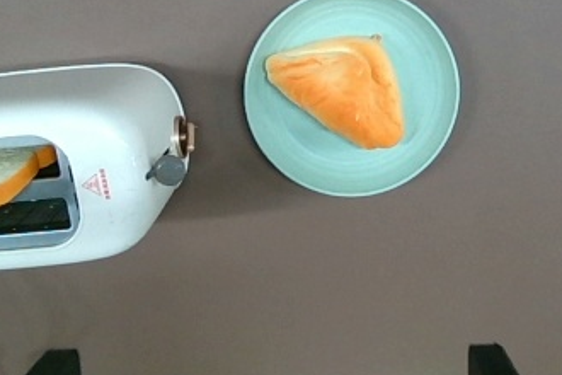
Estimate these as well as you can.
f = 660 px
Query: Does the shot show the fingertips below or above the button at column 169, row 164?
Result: Below.
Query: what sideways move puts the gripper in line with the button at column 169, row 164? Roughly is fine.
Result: 4 inches to the left.
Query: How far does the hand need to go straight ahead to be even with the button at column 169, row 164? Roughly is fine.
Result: Approx. 13 inches.
